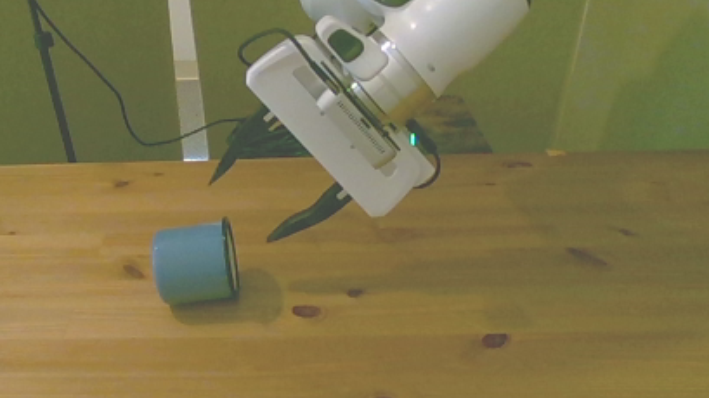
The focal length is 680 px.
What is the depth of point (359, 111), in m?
0.641
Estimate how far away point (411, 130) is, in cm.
67.2
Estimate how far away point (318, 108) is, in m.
0.654
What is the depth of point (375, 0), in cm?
64.2
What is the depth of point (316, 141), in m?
0.664
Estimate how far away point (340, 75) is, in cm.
63.2
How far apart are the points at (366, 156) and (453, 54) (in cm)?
12.5
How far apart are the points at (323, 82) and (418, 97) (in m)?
0.090
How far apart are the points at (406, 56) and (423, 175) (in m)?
0.132
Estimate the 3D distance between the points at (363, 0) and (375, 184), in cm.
17.9
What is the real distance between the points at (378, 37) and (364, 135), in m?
0.094
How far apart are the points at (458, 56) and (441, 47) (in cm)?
1.8
